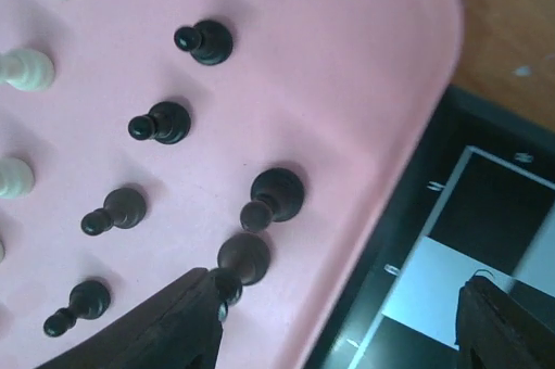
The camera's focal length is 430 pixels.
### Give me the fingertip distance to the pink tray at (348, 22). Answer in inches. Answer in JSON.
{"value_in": 3.5}

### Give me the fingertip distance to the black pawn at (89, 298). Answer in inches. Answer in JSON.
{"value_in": 5.0}

